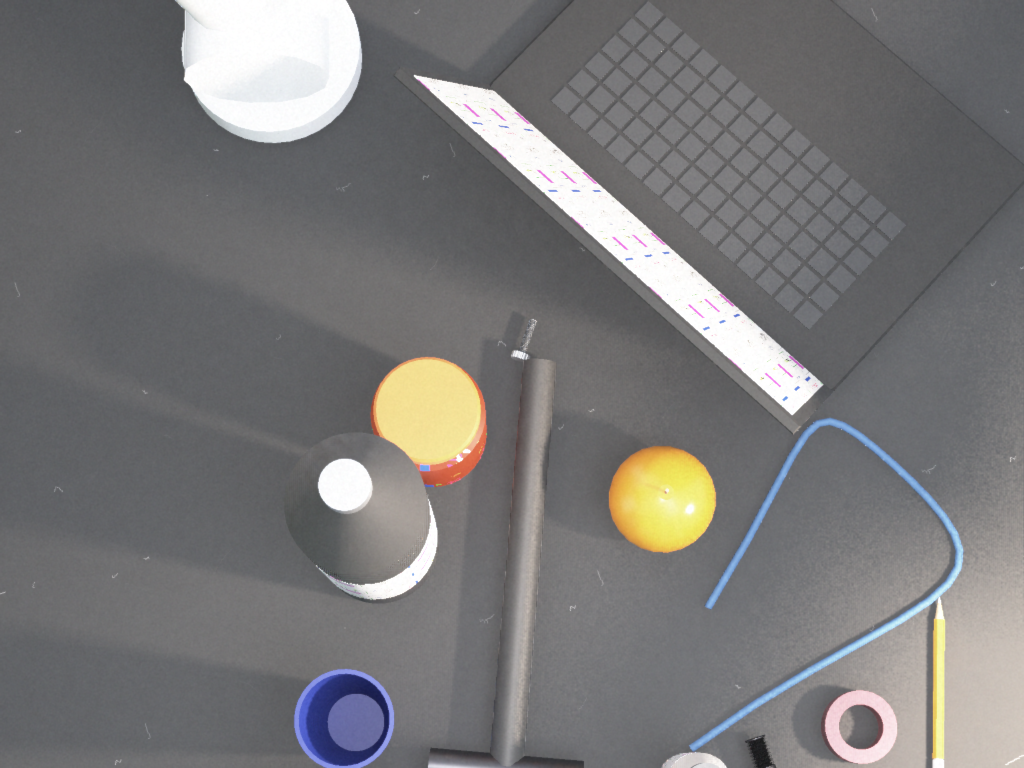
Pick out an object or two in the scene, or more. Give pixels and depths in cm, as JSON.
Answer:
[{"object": "laptop", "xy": [741, 174], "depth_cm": 144.4}]

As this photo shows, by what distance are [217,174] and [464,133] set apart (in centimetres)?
28.8

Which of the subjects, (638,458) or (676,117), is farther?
(676,117)

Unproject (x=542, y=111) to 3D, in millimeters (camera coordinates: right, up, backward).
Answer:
(23, 209, -1453)

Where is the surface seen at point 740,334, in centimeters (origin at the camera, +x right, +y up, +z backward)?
(16.0, 3.5, -132.5)

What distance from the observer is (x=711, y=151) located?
4.745 ft

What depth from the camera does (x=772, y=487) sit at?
55.31 inches

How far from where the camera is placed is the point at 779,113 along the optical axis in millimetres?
1453

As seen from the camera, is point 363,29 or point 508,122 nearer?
point 508,122

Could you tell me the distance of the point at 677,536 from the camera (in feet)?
4.411

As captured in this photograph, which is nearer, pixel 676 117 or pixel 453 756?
pixel 453 756

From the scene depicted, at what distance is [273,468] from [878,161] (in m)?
0.513

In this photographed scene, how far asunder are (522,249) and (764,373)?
259 millimetres

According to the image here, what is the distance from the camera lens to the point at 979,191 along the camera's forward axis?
4.731 ft

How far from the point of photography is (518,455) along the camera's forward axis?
139.3cm

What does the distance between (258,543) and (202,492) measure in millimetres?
57

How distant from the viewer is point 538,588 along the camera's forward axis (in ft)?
4.576

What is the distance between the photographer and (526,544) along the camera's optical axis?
4.512 ft
